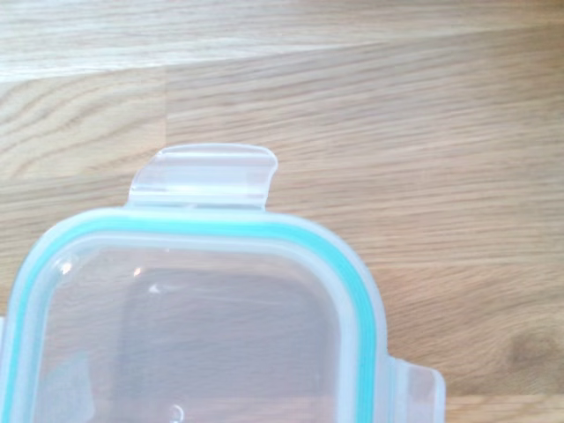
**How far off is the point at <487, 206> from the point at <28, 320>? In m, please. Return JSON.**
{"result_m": 0.205}

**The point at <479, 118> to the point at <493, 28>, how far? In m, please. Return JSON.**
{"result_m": 0.041}

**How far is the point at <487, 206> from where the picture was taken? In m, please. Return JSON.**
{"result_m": 0.221}

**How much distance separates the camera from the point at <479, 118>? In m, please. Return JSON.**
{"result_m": 0.227}

